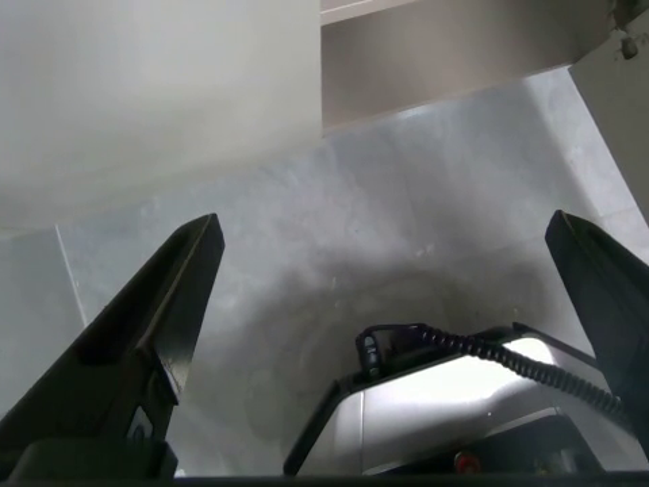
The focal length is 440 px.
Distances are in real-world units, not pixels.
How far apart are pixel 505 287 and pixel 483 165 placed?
208mm

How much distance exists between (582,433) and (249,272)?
0.501 meters

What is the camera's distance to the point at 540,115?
28.17 inches

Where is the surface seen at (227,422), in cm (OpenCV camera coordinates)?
(-15.6, 29.3, 72.5)

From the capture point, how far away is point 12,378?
0.549m

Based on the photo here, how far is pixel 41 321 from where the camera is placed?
61.6cm

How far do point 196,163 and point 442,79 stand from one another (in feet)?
1.172

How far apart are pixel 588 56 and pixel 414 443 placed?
0.553 meters

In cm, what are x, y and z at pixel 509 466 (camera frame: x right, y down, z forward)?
(20.5, 24.7, 47.0)

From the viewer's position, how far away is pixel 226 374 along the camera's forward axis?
0.718 meters

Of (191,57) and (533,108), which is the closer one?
(191,57)

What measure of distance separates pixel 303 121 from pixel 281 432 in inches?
19.94

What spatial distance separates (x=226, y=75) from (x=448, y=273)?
0.511 m

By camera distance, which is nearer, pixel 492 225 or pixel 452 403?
pixel 452 403

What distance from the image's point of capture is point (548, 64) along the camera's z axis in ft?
2.018

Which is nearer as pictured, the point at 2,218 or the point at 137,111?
the point at 137,111

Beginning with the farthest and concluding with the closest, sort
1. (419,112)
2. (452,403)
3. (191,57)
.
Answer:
(419,112)
(452,403)
(191,57)

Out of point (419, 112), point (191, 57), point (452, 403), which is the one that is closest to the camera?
point (191, 57)

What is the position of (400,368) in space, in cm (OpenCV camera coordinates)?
(8.7, 14.0, 48.7)

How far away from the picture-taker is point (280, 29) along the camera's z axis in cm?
28.6

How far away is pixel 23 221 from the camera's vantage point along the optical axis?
0.580 m

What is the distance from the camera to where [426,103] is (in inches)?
24.51

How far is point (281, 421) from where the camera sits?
729 mm
